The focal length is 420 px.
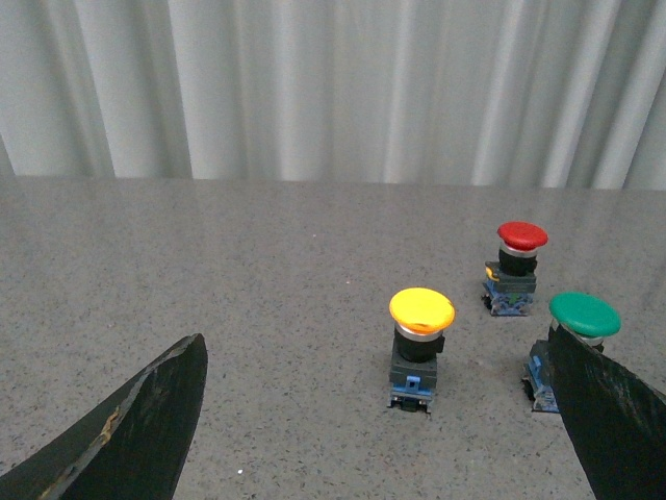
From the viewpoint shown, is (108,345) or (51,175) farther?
(51,175)

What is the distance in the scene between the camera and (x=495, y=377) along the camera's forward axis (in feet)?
0.990

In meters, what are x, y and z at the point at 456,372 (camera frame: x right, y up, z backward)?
(0.091, -0.086, -0.306)

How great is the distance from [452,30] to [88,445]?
0.642m

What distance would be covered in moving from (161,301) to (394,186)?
1.310ft

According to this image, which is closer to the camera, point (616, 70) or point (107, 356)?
point (107, 356)

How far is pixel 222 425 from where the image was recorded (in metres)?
0.263

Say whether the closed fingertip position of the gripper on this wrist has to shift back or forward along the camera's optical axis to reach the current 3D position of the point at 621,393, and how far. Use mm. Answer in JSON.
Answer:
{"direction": "back", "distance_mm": 25}

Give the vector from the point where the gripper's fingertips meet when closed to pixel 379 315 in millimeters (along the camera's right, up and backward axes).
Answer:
(31, -33, -262)

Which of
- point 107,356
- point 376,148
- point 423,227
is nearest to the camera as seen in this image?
point 107,356

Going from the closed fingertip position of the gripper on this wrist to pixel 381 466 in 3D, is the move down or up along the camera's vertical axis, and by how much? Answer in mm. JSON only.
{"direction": "down", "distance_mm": 104}

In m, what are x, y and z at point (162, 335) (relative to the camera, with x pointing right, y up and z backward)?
(-0.138, -0.065, -0.337)

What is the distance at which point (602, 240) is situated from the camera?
496mm

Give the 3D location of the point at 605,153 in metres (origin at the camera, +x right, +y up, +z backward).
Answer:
(0.421, 0.158, -0.636)

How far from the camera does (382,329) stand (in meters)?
0.346

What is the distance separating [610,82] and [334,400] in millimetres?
615

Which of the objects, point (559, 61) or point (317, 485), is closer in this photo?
point (317, 485)

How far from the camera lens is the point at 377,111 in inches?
24.26

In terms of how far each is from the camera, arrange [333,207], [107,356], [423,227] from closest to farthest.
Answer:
[107,356] → [423,227] → [333,207]

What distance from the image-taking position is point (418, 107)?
611mm

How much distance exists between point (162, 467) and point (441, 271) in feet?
1.242

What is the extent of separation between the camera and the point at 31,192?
613 mm

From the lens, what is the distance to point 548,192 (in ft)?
2.093

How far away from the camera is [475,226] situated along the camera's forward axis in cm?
52.3

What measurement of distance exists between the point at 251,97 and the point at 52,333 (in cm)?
43.9

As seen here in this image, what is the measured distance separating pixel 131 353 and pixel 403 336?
8.29 inches

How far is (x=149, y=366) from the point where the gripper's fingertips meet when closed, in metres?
0.051
